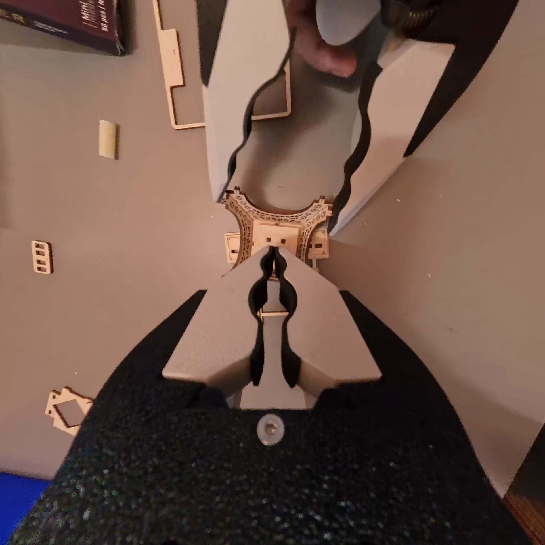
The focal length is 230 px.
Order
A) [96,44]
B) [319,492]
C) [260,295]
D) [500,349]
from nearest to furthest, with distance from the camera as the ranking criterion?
[319,492]
[260,295]
[96,44]
[500,349]

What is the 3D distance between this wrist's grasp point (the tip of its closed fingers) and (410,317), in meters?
0.131

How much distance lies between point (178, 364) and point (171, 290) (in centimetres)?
15.4

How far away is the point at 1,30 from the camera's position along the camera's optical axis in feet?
0.561

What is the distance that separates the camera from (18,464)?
280 mm

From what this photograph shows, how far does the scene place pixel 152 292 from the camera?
0.687 ft

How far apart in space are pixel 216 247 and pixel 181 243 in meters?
0.031

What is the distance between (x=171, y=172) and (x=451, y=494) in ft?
0.714

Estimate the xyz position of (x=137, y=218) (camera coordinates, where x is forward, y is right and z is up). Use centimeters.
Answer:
(19.5, -11.5, 4.6)

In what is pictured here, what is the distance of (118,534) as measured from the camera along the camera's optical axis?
0.122 feet

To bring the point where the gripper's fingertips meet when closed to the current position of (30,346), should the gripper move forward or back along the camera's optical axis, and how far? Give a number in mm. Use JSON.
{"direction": "forward", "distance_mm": 85}

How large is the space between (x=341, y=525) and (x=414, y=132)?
136 mm

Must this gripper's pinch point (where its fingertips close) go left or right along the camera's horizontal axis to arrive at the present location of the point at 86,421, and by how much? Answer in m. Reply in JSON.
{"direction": "left", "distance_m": 0.045}

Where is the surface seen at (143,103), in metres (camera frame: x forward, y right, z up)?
(0.173, -0.098, 0.128)

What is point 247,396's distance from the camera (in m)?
0.225

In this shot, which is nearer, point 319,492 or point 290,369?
point 319,492

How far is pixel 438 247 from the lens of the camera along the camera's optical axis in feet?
0.576

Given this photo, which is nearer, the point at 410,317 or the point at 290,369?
the point at 290,369

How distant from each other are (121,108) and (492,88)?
10.27 inches

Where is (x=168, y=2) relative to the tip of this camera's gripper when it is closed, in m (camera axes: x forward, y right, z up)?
(0.004, -0.071, 0.170)

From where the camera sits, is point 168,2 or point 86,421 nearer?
point 86,421

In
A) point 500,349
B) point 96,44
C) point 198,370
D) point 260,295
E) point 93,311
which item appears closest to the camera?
point 198,370

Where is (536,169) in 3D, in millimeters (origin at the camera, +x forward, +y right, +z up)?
(157, 181, 71)

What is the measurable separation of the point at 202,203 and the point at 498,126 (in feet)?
0.706

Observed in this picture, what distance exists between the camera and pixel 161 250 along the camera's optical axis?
199 millimetres

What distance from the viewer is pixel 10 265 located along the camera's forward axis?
21.8cm

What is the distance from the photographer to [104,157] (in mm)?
186
